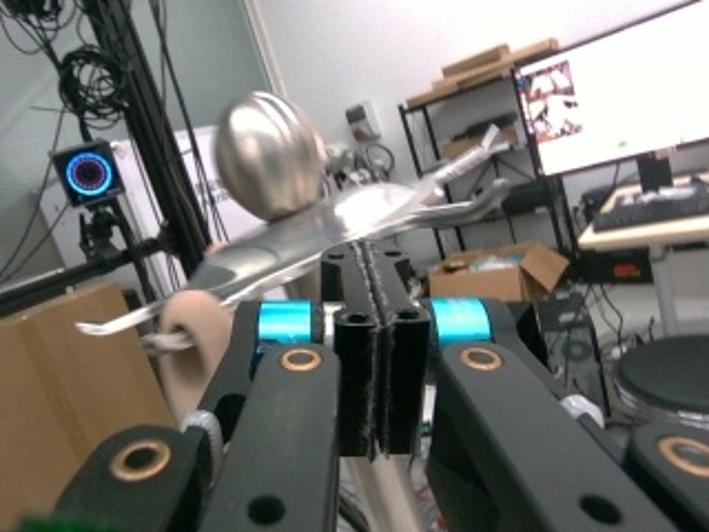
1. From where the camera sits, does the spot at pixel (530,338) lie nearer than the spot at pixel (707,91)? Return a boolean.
False
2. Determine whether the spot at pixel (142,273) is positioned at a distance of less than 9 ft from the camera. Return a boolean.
True
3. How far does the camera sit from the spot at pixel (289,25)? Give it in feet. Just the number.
11.1
